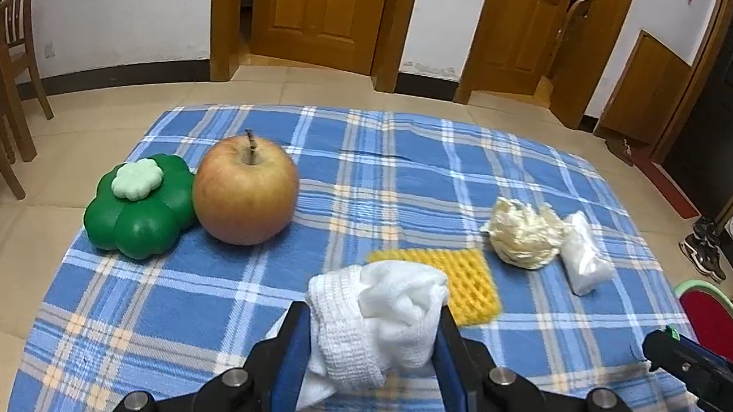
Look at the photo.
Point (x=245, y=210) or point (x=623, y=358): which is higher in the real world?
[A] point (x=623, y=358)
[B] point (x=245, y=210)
B
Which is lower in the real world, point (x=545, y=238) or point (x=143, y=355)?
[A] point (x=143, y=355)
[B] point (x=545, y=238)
A
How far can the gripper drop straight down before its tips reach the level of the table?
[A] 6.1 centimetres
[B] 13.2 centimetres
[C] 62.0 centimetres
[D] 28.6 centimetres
A
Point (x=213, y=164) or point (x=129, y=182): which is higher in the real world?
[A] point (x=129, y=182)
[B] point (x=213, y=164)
B
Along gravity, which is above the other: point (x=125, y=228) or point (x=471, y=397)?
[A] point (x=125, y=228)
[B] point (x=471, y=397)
B
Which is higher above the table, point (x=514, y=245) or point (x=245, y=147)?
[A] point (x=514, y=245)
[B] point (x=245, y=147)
B
